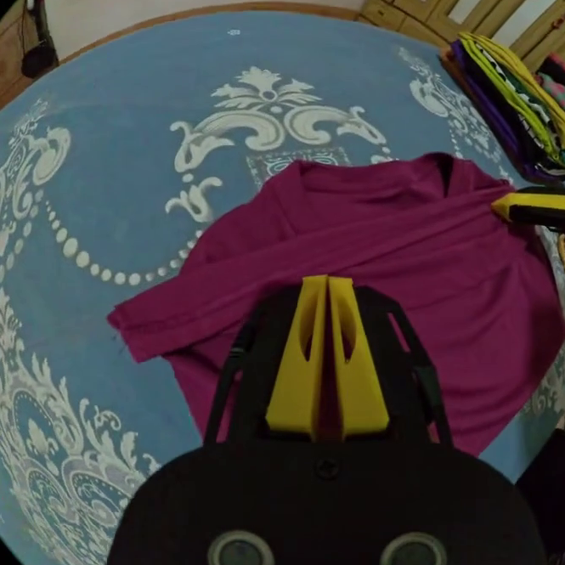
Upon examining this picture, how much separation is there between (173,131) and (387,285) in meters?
0.371

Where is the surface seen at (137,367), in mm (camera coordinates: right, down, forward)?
(-166, 91, 234)

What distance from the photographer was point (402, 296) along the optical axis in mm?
268

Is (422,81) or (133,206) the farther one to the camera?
(422,81)

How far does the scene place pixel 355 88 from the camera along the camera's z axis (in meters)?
0.367

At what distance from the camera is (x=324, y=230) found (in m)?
0.269

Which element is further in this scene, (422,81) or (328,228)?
(422,81)

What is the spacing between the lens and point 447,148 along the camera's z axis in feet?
1.207

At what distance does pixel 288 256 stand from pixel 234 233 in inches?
2.51

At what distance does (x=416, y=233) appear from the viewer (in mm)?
285

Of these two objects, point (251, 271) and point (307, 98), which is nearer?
point (251, 271)

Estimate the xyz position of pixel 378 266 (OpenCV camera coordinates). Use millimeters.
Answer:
(115, -20, 272)

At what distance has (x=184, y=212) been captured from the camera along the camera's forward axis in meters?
0.277

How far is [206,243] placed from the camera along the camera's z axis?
0.251 metres

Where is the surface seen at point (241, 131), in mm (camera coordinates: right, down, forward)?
(-67, -219, 311)

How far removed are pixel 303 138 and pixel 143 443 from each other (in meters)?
0.452

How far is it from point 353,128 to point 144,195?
0.334 meters

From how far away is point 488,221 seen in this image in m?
0.310

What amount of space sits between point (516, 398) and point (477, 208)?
34.0 centimetres

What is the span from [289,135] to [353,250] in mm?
203

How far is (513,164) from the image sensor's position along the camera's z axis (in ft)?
1.311
